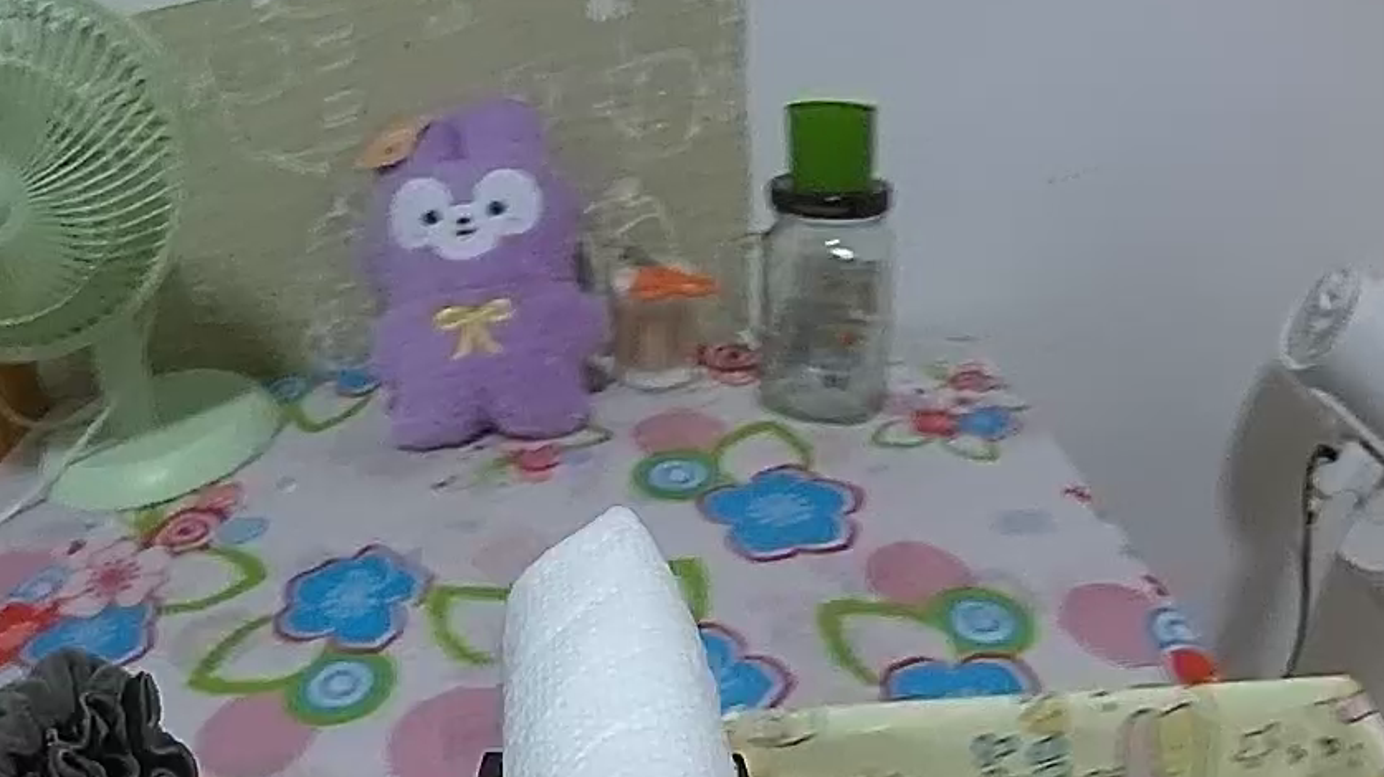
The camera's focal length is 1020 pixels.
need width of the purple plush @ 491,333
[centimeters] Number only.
12.4
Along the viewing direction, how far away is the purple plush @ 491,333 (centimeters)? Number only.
58.3
